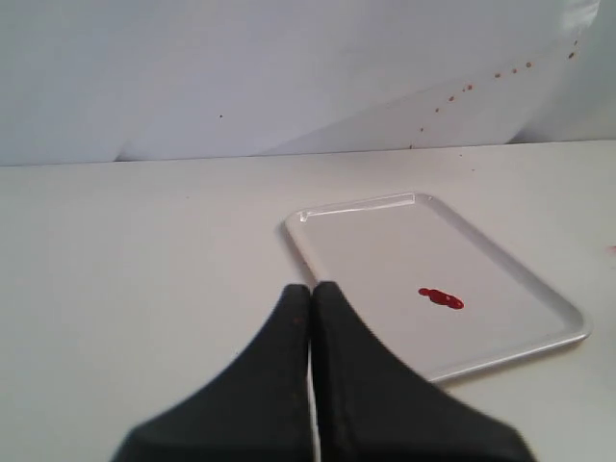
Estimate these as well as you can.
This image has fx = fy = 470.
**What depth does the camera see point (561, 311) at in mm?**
394 millimetres.

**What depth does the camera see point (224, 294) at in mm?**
406 millimetres.

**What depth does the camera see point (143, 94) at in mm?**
571 millimetres.

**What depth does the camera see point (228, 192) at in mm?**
567 millimetres.

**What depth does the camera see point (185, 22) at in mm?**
536 millimetres.

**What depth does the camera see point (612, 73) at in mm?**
720 millimetres.

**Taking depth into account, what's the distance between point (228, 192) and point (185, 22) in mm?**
196 millimetres.

